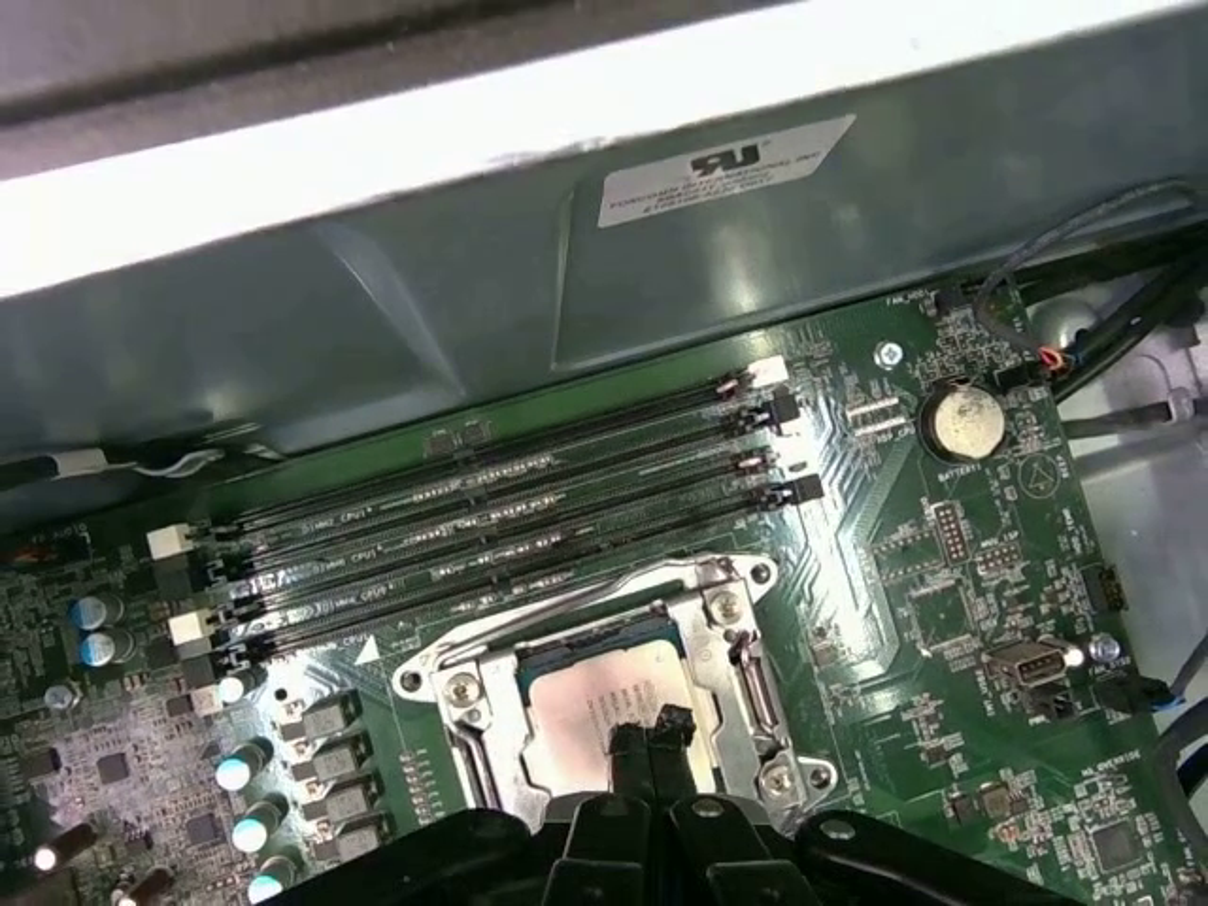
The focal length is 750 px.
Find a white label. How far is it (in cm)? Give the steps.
Pixel: (723, 170)
Opposite edges: (602, 201), (837, 142)
Apparent size = √((837 - 602)² + (201 - 142)²) = 242 px
True size ≈ 3.0 cm
Depth = focal length · true size / apparent size = 750 · 3.0 / 242 = 9.3 cm
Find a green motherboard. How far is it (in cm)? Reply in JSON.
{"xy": [871, 444], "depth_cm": 20.6}
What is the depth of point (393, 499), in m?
0.19
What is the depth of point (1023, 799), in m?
0.20
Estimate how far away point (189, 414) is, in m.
0.14
